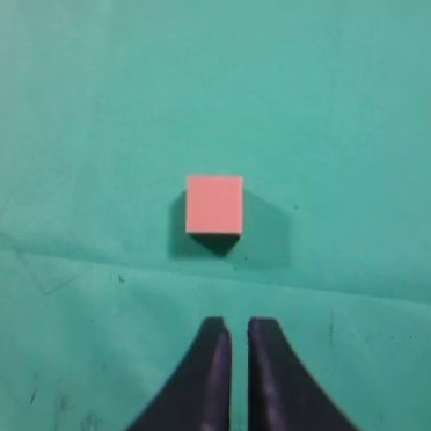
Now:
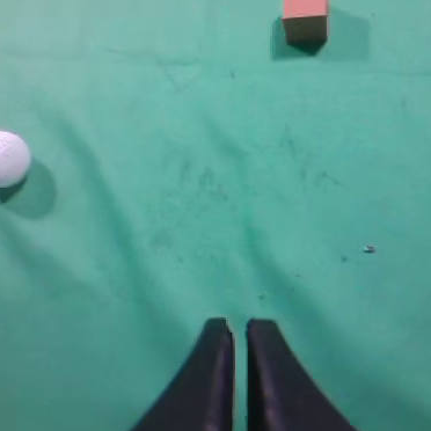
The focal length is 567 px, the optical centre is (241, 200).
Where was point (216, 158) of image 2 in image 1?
[100, 396]
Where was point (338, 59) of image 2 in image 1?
[254, 265]
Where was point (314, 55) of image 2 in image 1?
[224, 256]
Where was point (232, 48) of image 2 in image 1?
[119, 237]
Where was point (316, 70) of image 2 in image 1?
[227, 277]
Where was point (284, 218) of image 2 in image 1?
out of view
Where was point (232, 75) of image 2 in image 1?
[119, 278]
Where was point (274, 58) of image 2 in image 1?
[172, 256]
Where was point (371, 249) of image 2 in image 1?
out of view
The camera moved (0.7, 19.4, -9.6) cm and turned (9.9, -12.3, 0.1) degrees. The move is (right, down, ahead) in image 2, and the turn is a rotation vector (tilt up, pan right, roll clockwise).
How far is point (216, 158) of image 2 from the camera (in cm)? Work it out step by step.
Same point in image 1: (100, 396)
Lens distortion: small
With the camera's turn undone = (100, 396) rotated by (-9.9, 12.3, -0.1) degrees = (219, 506)
Shift in y = 506 - 158 = 348 px
Pixels from centre = 506 - 200 = 306 px
Depth = (focal length * move down - pixels from centre * move ahead) / shift = (567 * 19.4 - 306 * (-9.6)) / 348 = (10999.8 - (-2937.6)) / 348 = 13937.4 / 348 = 40.0 cm
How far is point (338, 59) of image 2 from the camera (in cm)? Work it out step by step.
Same point in image 1: (254, 265)
Lens distortion: small
With the camera's turn undone = (254, 265) rotated by (-9.9, 12.3, -0.1) degrees = (382, 371)
Shift in y = 371 - 59 = 312 px
Pixels from centre = 371 - 200 = 171 px
Depth = (focal length * move down - pixels from centre * move ahead) / shift = (567 * 19.4 - 171 * (-9.6)) / 312 = (10999.8 - (-1641.6)) / 312 = 12641.4 / 312 = 40.5 cm
